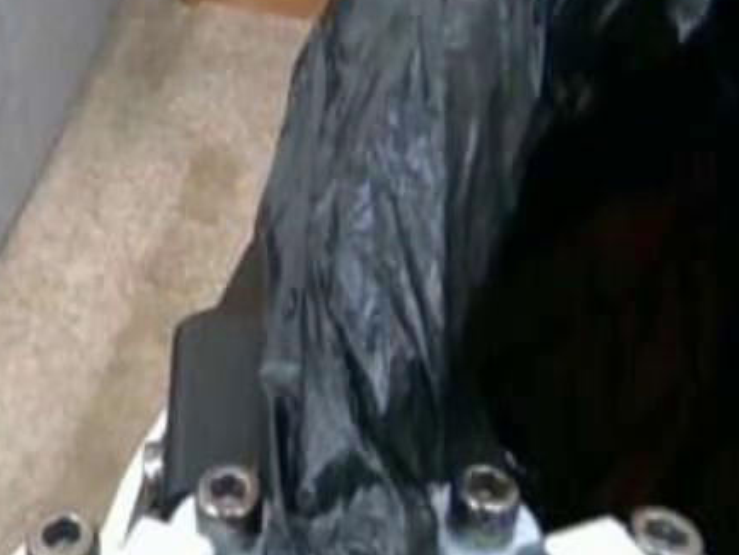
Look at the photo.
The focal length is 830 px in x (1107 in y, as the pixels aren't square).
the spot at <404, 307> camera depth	0.099 m
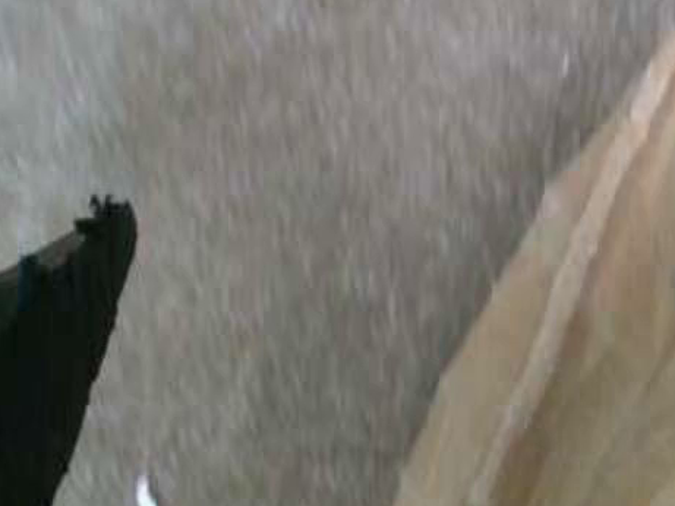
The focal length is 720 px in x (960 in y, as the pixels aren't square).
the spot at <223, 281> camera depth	0.189 m
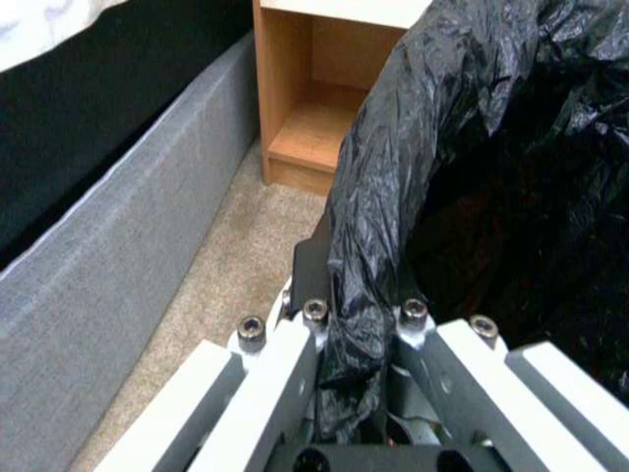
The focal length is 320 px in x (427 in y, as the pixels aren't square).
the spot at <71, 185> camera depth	0.365 m
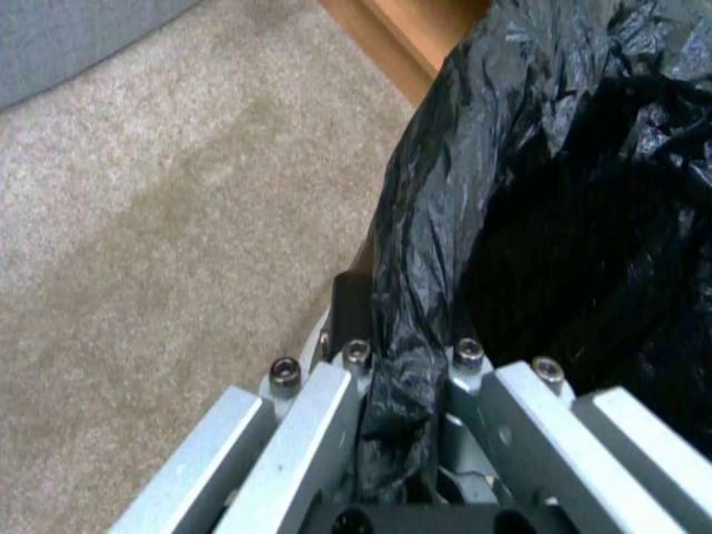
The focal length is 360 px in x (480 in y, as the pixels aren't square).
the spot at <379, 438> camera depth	0.095 m
